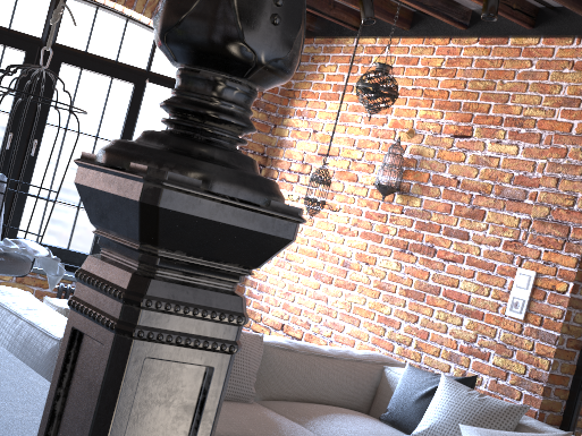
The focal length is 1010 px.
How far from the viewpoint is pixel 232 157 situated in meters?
1.09

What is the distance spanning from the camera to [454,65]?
5968 millimetres

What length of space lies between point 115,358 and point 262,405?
3.89 m

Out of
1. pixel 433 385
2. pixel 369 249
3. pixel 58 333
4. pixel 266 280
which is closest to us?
pixel 58 333

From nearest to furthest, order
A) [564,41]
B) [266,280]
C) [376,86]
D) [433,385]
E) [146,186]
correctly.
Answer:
[146,186]
[433,385]
[564,41]
[376,86]
[266,280]

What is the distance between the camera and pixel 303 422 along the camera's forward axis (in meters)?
4.64

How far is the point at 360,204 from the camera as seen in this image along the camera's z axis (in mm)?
6390

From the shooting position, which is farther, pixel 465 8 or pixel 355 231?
pixel 355 231

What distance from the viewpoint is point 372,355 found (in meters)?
5.50

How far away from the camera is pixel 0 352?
2074mm

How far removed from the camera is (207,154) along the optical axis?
107cm

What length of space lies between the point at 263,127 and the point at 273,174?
365 mm

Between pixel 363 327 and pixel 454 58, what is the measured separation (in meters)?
1.71

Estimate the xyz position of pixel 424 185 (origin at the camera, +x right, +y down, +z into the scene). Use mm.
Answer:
(794, -194, 5956)

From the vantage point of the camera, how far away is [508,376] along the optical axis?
5.14 metres

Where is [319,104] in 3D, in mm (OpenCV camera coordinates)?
(197, -783, 6976)

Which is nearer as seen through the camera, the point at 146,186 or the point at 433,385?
the point at 146,186

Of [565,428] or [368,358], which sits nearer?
[565,428]

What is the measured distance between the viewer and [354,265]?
630cm

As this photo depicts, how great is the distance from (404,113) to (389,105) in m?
0.34

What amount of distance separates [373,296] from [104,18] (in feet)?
131

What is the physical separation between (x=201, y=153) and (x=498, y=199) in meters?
4.55

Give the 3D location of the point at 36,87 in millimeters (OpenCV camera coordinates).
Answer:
(-1769, -907, 7070)
